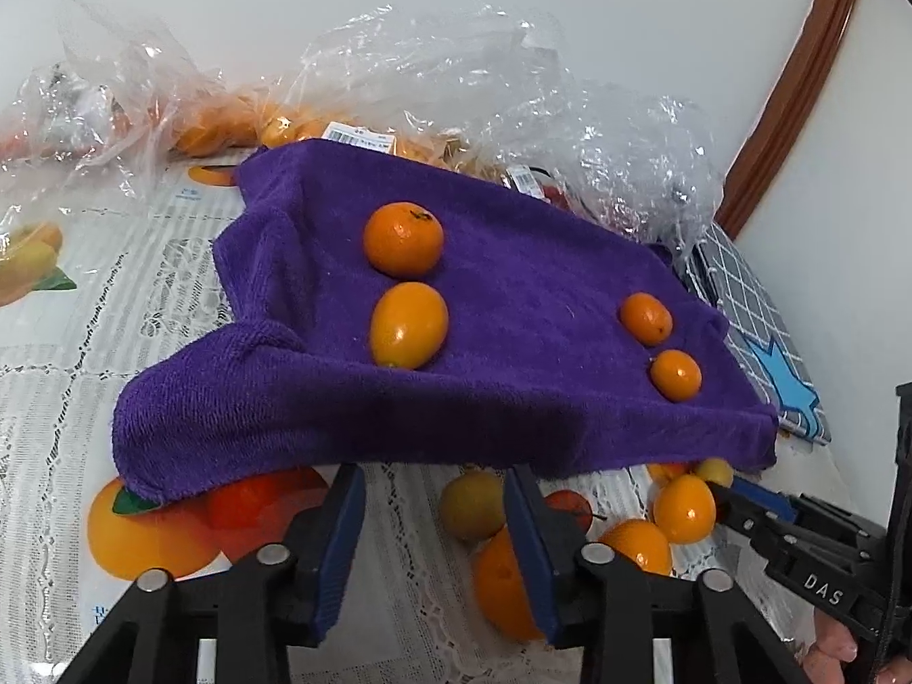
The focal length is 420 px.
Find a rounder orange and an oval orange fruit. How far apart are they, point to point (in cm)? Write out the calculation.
Rounder orange: at (683, 508), depth ≈ 15.3 cm
Oval orange fruit: at (405, 236), depth ≈ 20.0 cm
Gap in the image plane ≈ 17.9 cm
Depth gap = 20.0 − 15.3 = 4.7 cm
Straight-line distance = √(gap in the image plane² + depth gap²) = √(17.9² + 4.7²) = 18.5 cm
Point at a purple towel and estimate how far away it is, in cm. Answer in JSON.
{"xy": [555, 417], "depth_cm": 15.2}
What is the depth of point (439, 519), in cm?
14.2
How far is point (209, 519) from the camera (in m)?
0.108
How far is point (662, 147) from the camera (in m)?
0.333
